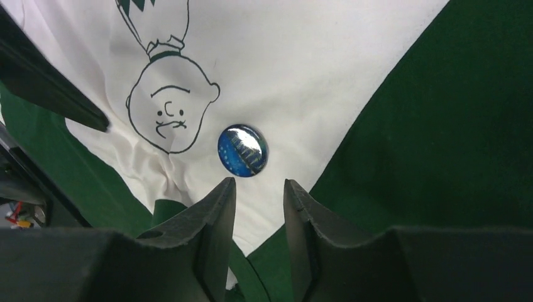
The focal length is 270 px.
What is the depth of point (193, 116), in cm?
24.0
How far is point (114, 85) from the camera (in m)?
0.280
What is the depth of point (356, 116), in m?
0.174
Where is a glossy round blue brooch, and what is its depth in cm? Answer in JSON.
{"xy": [243, 150], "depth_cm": 22.0}
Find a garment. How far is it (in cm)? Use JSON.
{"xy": [327, 69], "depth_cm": 17.6}
